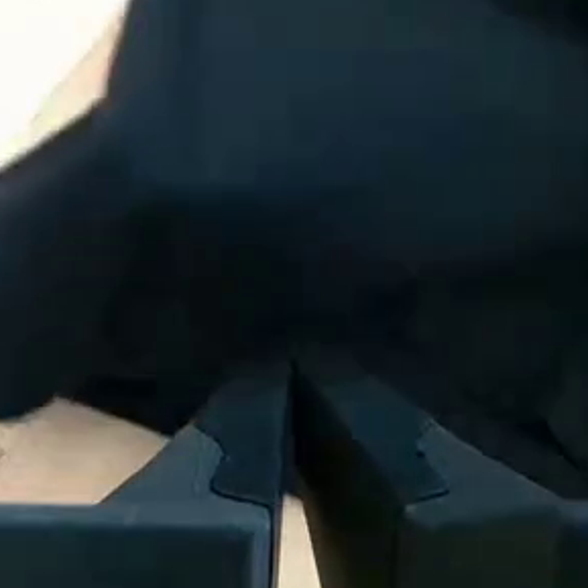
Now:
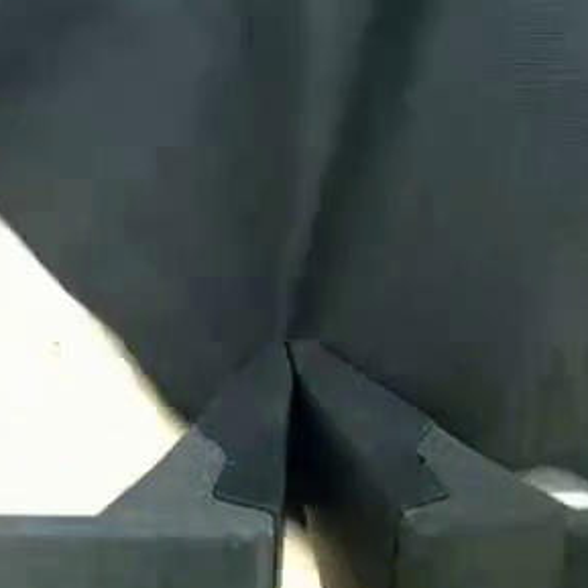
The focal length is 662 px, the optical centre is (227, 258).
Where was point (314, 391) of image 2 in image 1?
on the gripper
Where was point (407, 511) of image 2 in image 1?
on the gripper
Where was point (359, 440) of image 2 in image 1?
on the gripper
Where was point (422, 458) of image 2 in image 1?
on the gripper
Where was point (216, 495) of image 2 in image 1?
on the gripper
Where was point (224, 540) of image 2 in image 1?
on the gripper
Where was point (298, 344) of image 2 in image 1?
on the gripper
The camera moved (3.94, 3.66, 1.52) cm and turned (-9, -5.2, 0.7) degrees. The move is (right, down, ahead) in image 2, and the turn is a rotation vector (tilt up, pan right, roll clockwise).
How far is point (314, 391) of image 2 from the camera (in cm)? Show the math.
Same point in image 1: it moves with the camera, so can't triangulate
Depth ≈ 8.3 cm
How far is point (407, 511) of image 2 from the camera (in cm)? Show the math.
Same point in image 1: it moves with the camera, so can't triangulate
Depth ≈ 5.6 cm
